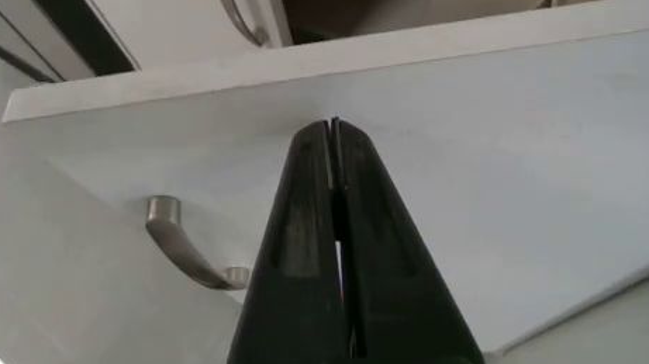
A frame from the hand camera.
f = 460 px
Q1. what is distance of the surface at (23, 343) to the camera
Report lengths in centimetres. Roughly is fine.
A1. 99 cm

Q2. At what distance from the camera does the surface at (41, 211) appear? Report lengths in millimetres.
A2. 1112 mm

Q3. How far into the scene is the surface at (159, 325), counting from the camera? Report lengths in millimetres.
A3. 961 mm

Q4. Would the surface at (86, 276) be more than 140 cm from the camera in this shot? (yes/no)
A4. no

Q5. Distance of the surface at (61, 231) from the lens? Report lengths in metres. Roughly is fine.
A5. 1.08 m

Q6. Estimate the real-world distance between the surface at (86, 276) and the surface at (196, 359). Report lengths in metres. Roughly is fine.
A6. 0.34 m

